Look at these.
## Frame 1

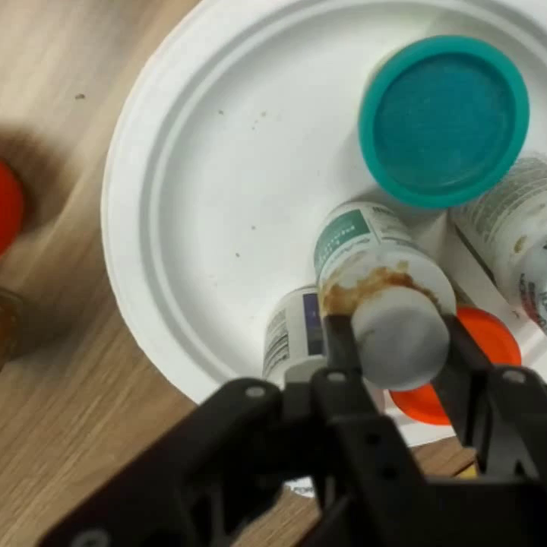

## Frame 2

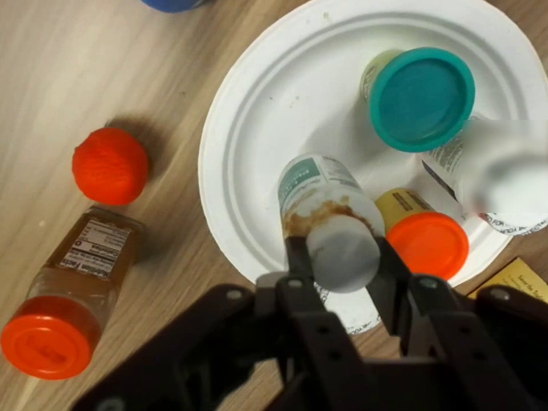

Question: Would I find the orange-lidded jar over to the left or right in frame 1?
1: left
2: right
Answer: 2

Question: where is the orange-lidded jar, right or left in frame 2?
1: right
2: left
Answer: 2

